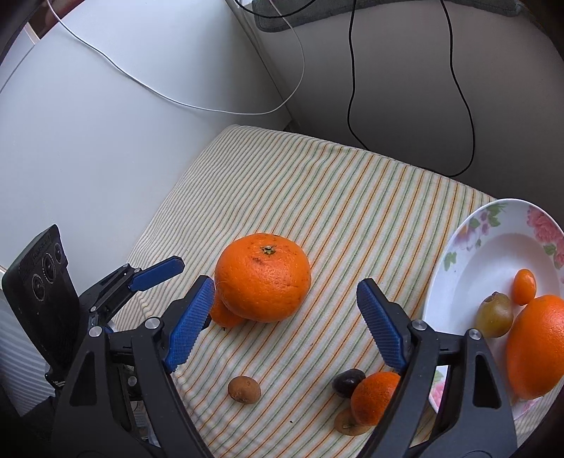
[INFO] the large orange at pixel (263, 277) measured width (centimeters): 6.7
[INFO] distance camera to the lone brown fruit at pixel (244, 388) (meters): 0.128
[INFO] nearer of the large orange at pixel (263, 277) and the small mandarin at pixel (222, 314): large orange
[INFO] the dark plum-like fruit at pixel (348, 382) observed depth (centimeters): 11.0
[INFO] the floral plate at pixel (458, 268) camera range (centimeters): 11.0
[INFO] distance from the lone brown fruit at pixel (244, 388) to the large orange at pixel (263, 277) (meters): 0.094
